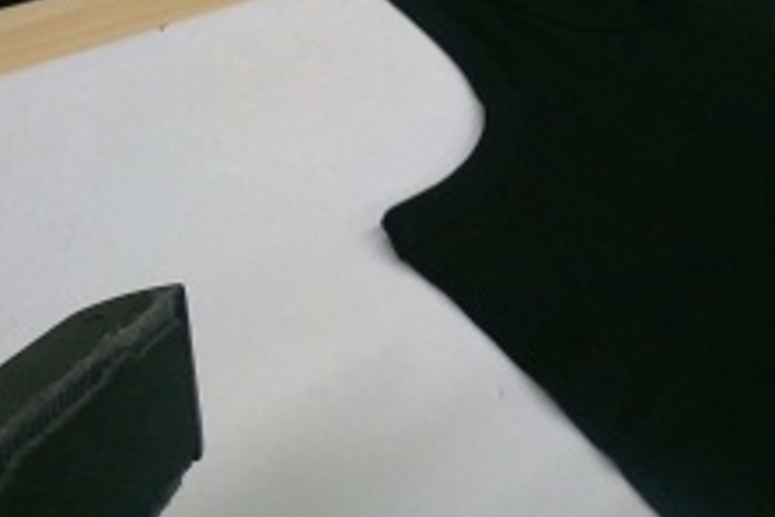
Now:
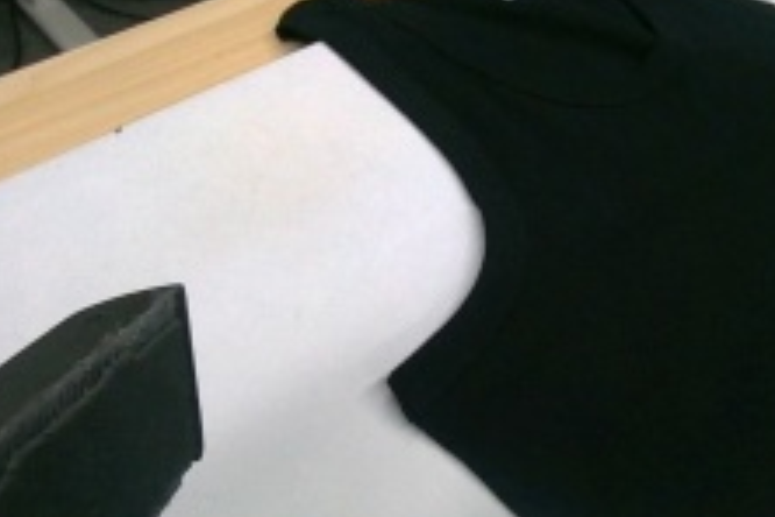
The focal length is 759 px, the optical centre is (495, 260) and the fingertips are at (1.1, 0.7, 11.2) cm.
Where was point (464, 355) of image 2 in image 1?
[454, 210]
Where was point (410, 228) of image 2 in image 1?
[417, 111]
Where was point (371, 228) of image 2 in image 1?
[383, 110]
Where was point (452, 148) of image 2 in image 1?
[462, 54]
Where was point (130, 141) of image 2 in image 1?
[173, 36]
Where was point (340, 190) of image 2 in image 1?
[358, 81]
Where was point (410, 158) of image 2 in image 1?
[424, 60]
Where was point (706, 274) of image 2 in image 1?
[692, 164]
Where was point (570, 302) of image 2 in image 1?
[558, 176]
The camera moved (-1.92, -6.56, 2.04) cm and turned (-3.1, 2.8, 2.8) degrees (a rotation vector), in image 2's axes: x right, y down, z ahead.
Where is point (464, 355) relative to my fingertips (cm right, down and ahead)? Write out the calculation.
In image 1: (454, 210)
Lens distortion: small
With the camera's turn undone = (454, 210) rotated by (3.1, -2.8, -2.8) degrees = (413, 171)
Parallax in y = 171 − 355 = -184 px
Pixels from centre = 171 − 260 = -89 px
Depth = (focal length × move down − pixels from centre × move ahead) ÷ parallax = (759 × (-6.56) − (-89) × 2.04) ÷ (-184) = (-4979.04 − (-181.56)) ÷ (-184) = -4797.48 ÷ (-184) = 26.1 cm
Right of the camera = (x − centre x) × depth ÷ focal length = (464 − 495) × 26.1 ÷ 759 = -1.1 cm
Down from the camera = (y − centre y) × depth ÷ focal length = (355 − 260) × 26.1 ÷ 759 = 3.3 cm
Offset = (right, down, depth) − fingertips = (-1.1, 3.3, 26.1) − (1.1, 0.7, 11.2) = (-2.2, 2.6, 14.9) cm
Between the fingers? no
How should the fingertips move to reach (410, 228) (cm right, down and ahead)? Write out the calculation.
In image 1: (417, 111)
Lens distortion: small
With the camera's turn undone = (417, 111) rotated by (3.1, -2.8, -2.8) degrees = (370, 72)
Parallax in y = 72 − 228 = -156 px
Pixels from centre = 72 − 260 = -188 px
Depth = (focal length × move down − pixels from centre × move ahead) ÷ parallax = (759 × (-6.56) − (-188) × 2.04) ÷ (-156) = (-4979.04 − (-383.52)) ÷ (-156) = -4595.52 ÷ (-156) = 29.5 cm
Right of the camera = (x − centre x) × depth ÷ focal length = (410 − 495) × 29.5 ÷ 759 = -3.3 cm
Down from the camera = (y − centre y) × depth ÷ focal length = (228 − 260) × 29.5 ÷ 759 = -1.2 cm
Offset = (right, down, depth) − fingertips = (-3.3, -1.2, 29.5) − (1.1, 0.7, 11.2) = (-4.4, -1.9, 18.3) cm
Between the fingers? no
